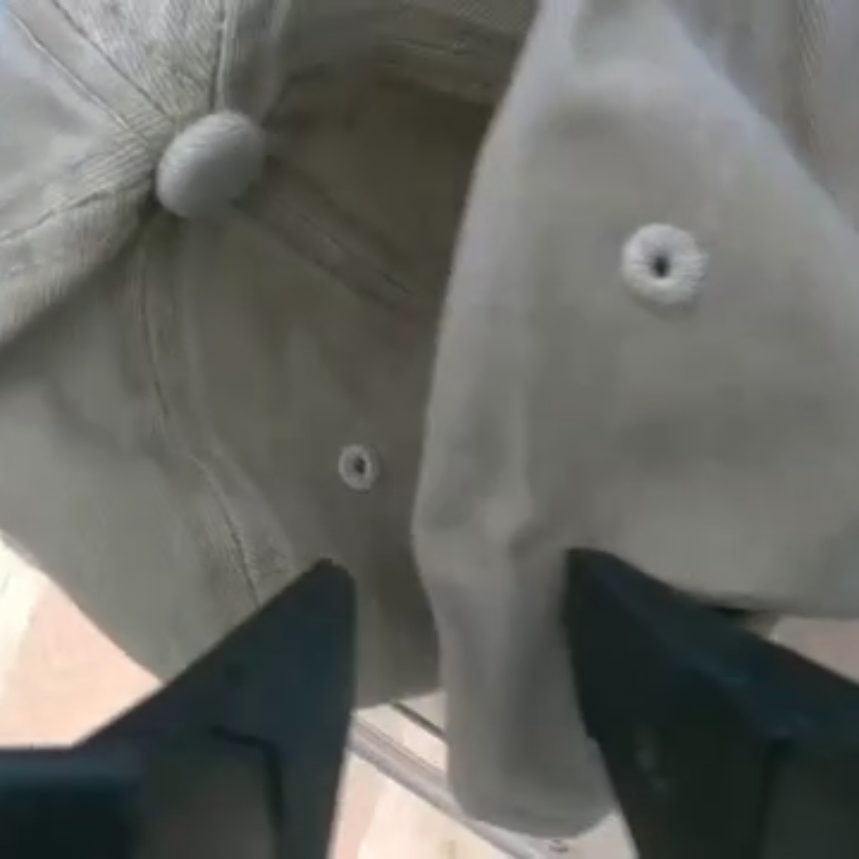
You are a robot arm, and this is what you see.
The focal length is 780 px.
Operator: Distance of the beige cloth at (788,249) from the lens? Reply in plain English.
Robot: The z-distance from the camera to the beige cloth at (788,249) is 8.7 centimetres.
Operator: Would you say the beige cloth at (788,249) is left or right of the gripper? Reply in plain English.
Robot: To center on the beige cloth at (788,249), the arm must translate right.
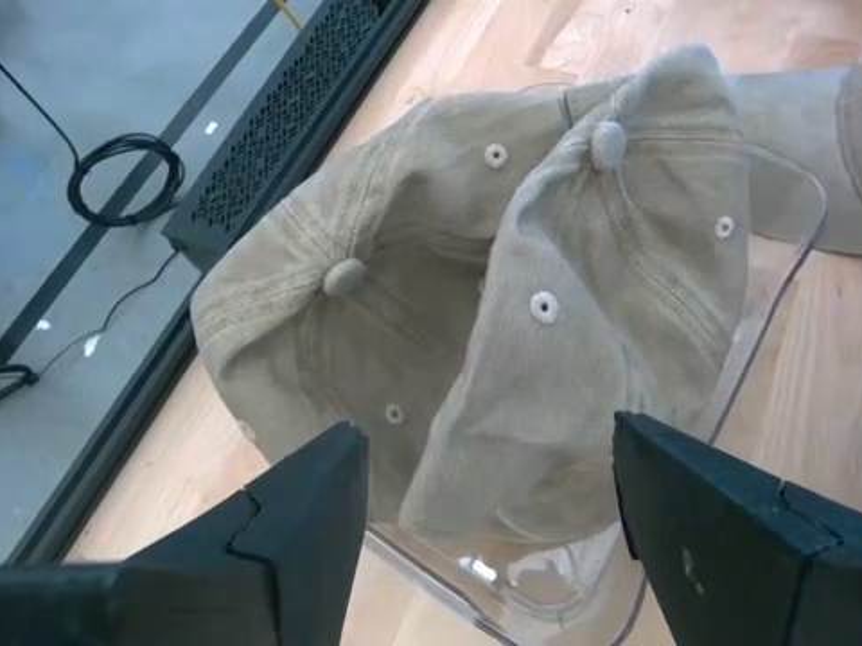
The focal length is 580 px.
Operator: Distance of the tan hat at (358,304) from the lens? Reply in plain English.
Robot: The z-distance from the camera to the tan hat at (358,304) is 21.8 centimetres.
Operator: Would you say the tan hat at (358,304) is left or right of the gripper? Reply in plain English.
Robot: To center on the tan hat at (358,304), the arm must translate left.
